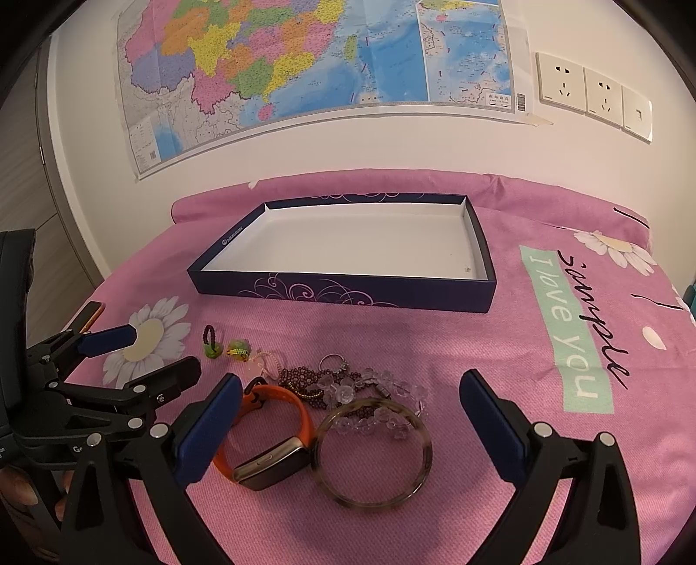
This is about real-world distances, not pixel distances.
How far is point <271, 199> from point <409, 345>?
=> Best guess: 15.9 in.
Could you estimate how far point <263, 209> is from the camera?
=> About 15.0 in from the camera.
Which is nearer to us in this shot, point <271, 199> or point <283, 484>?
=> Point <283, 484> is nearer the lens.
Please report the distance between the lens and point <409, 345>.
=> About 7.2 in.
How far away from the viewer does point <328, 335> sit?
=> Looks like 7.9 in.
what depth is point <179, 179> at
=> About 20.4 in from the camera.
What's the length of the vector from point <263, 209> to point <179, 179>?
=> Just about 14.4 in.
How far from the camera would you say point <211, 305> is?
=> The depth is 9.8 in.
